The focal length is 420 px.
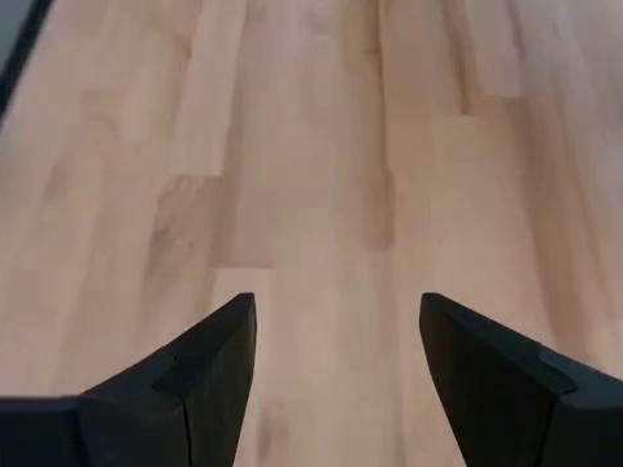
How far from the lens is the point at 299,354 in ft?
0.943

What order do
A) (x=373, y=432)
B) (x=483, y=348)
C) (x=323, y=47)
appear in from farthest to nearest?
(x=323, y=47), (x=373, y=432), (x=483, y=348)

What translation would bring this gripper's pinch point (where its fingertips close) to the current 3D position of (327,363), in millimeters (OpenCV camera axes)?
(2, 70, 177)

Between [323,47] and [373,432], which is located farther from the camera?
[323,47]

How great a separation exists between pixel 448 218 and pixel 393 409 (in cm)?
15.3

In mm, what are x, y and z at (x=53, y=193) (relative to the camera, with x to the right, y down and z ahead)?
(-206, -31, 329)

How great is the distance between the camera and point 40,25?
0.409 meters

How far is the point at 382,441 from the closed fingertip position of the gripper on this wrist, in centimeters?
19.8

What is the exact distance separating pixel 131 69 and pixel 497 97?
346 mm

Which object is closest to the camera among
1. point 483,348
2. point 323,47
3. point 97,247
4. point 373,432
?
point 483,348

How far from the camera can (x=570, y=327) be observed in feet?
1.006

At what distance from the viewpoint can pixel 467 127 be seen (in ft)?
1.252

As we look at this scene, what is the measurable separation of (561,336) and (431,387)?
0.105 m

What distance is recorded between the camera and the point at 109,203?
32.9 centimetres

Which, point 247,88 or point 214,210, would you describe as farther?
point 247,88

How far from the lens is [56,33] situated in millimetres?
406

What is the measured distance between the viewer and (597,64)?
16.78 inches

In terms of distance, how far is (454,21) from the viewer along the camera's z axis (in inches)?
17.45

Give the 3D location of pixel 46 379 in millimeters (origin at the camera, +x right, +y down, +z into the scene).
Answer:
(-175, 96, 270)

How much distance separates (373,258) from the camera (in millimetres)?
321

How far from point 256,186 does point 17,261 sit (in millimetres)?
186

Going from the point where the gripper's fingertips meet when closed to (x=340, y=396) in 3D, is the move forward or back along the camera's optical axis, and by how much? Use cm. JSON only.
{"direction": "forward", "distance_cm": 16.8}

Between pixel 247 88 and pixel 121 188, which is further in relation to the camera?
pixel 247 88

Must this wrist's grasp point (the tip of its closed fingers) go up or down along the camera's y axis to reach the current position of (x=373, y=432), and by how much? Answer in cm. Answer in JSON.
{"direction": "down", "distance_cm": 10.9}

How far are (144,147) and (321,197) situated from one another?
0.156 m

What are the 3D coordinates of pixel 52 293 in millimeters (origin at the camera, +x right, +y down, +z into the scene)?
(-186, 43, 295)

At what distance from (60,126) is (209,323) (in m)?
0.356
